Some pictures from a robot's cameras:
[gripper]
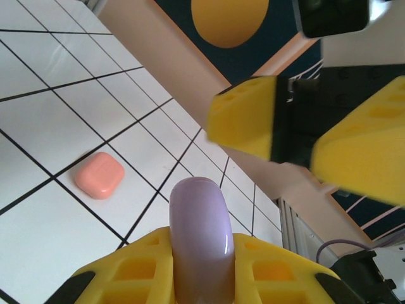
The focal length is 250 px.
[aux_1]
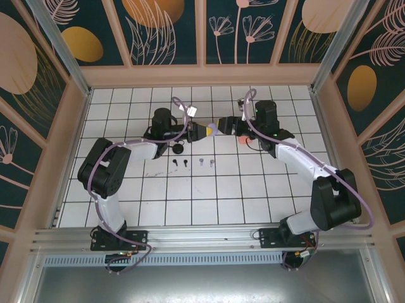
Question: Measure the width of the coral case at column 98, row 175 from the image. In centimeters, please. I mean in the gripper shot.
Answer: 4.2 centimetres

